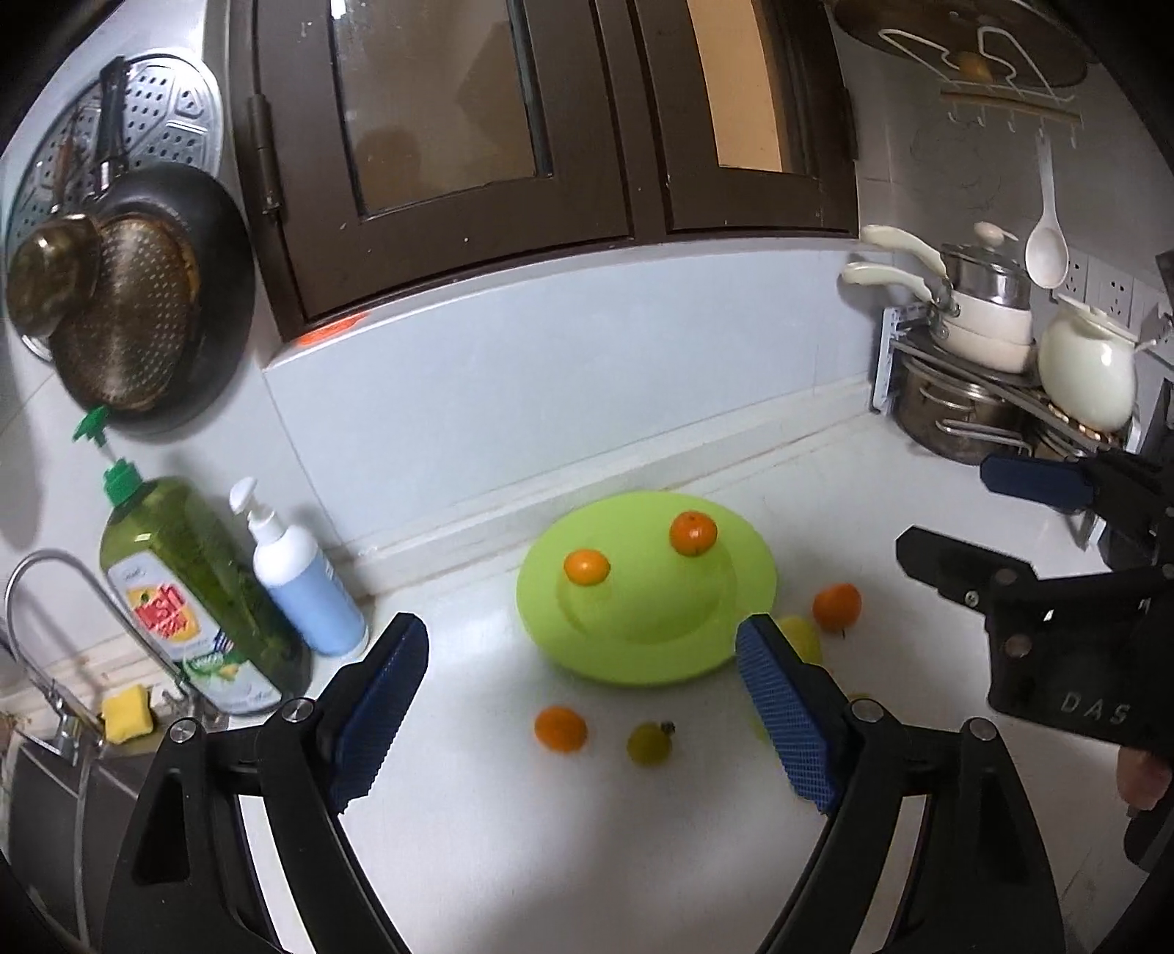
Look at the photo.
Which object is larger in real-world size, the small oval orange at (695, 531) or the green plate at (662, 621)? green plate
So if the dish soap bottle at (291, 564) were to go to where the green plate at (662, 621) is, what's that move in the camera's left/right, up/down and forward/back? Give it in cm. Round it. right by 28 / down by 5 / forward by 6
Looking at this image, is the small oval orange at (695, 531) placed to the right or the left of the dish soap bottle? right
